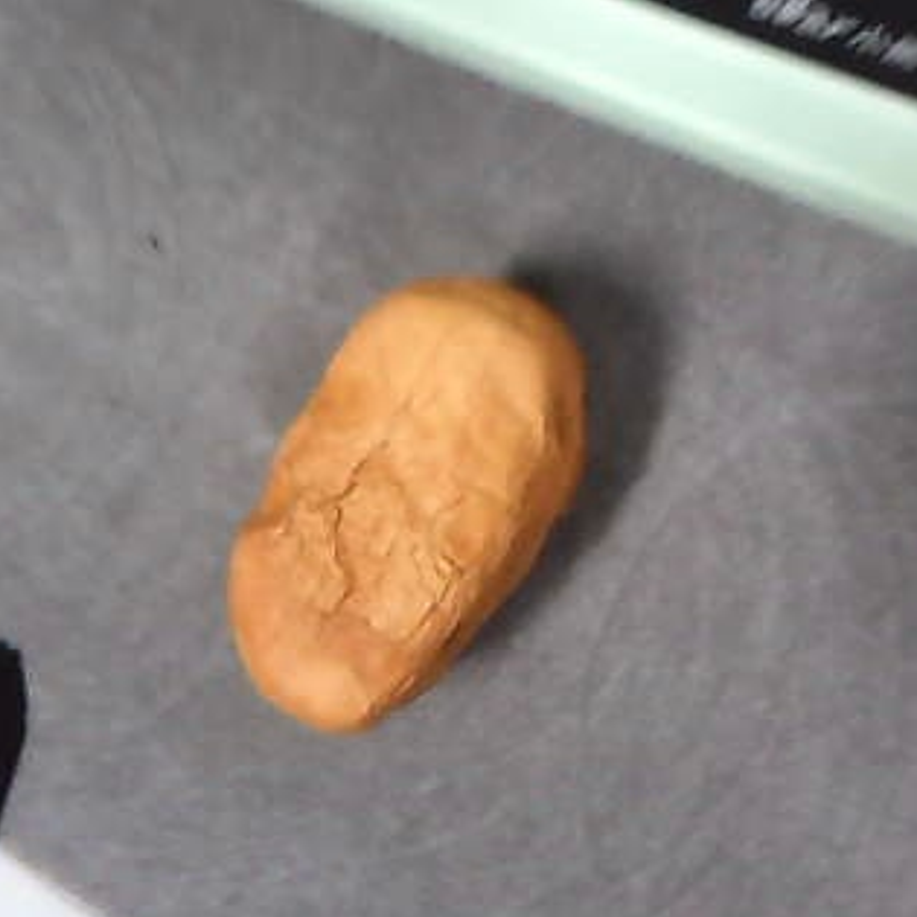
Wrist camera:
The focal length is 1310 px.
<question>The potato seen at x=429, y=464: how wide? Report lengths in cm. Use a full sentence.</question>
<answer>To grasp the potato seen at x=429, y=464, the gripper must open about 5.3 centimetres.</answer>
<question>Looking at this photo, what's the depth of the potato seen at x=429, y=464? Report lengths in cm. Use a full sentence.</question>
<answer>The potato seen at x=429, y=464 sits 24.1 centimetres from the camera.</answer>
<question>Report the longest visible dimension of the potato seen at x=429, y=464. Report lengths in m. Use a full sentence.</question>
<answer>The overall length of the potato seen at x=429, y=464 works out to 0.090 metres.</answer>
